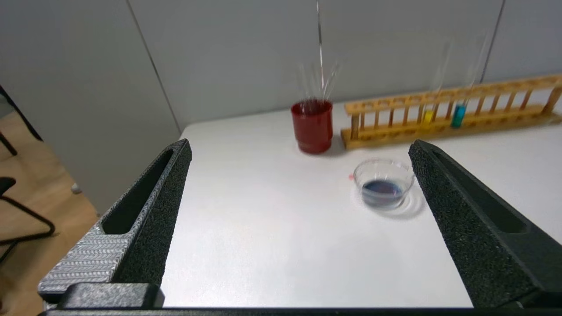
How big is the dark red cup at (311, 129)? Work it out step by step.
Real size ≈ 10.9 cm
Edge pixels: (311, 99), (312, 153)
Size in pixels = √((312 - 311)² + (153 - 99)²) = 54 px
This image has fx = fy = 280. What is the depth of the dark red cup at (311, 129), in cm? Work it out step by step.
Distance = focal length × real size / size in pixels = 280 × 10.9 / 54 = 56.5 cm
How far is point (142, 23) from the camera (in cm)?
63.5
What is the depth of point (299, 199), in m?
0.478
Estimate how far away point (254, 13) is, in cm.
62.8
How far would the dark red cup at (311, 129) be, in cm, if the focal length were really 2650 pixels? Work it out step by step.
Distance = focal length × real size / size in pixels = 2650 × 10.9 / 54 = 534.9 cm
